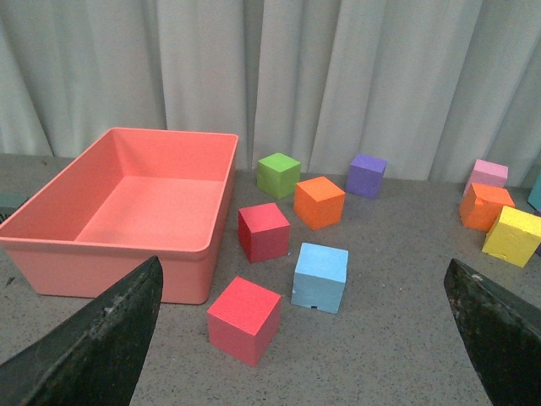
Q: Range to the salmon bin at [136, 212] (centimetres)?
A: 59 centimetres
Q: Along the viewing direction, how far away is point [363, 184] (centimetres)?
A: 67 centimetres
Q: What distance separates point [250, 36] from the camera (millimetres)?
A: 626 millimetres
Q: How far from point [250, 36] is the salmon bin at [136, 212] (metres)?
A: 0.38 metres
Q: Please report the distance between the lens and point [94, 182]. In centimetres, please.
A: 57 centimetres
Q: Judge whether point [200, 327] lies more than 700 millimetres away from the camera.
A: no
